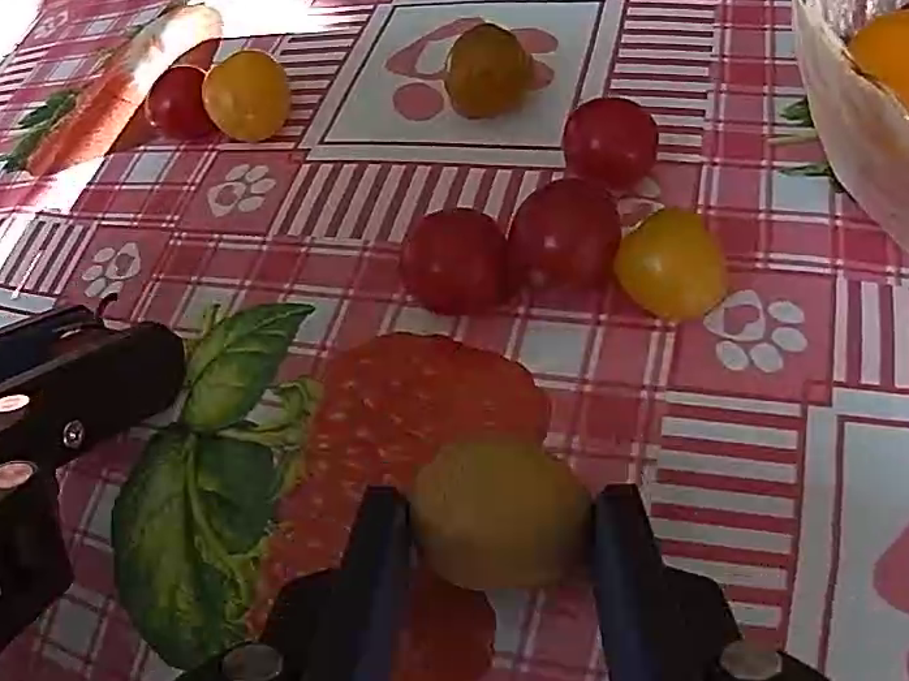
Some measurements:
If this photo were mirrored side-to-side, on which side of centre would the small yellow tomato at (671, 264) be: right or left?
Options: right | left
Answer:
left
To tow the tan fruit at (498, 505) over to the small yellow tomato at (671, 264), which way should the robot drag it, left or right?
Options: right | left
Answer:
right
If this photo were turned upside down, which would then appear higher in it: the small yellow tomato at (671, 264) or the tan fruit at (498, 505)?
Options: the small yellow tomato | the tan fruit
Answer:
the tan fruit
